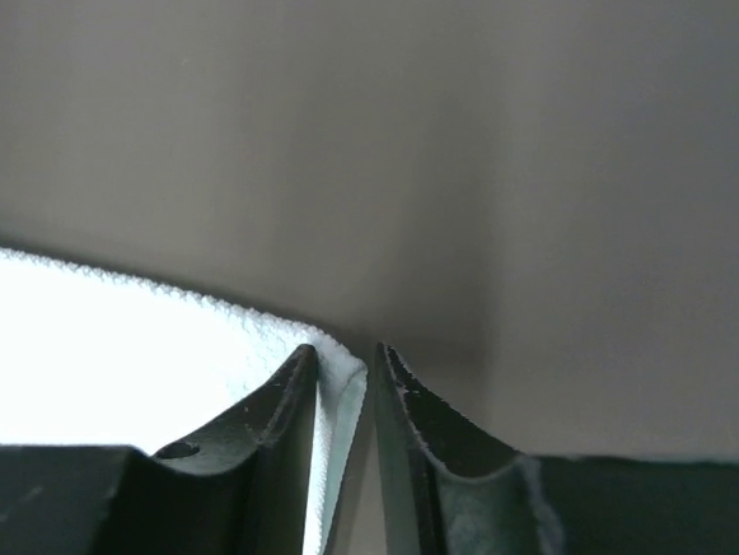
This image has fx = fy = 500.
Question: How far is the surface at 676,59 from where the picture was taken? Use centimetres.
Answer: 13.2

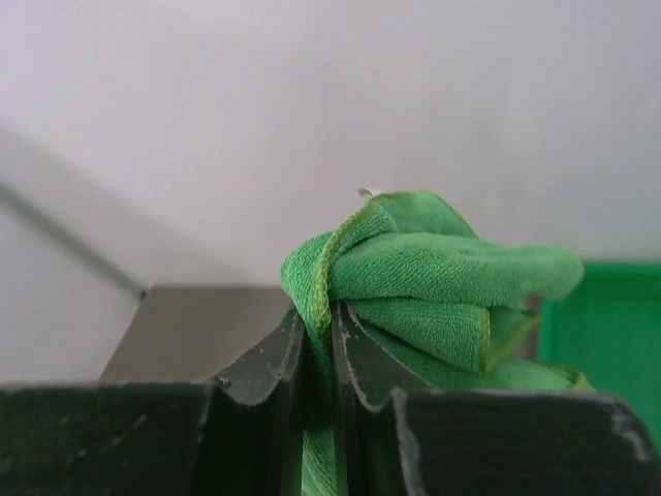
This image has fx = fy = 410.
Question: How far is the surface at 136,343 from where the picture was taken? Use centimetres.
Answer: 79.1

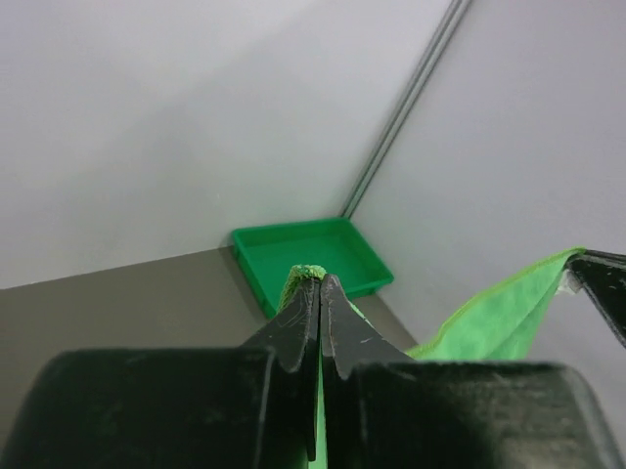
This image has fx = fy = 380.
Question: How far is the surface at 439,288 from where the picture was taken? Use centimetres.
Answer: 94.2

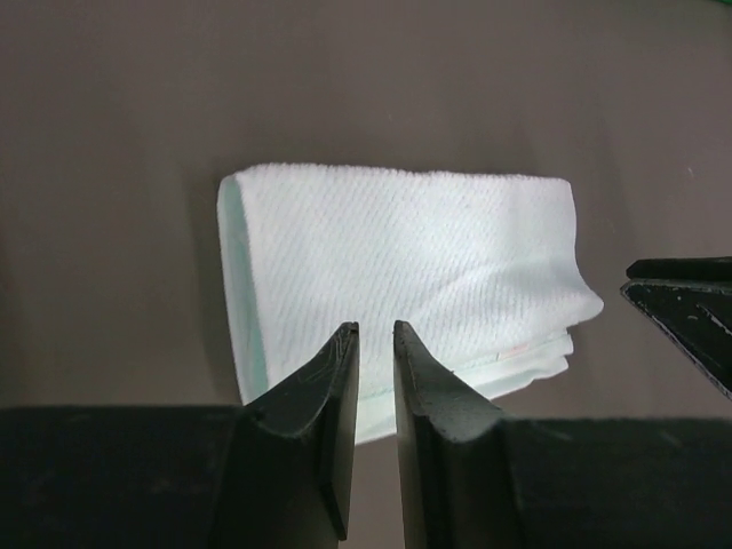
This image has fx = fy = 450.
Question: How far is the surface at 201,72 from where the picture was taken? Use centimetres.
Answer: 21.7

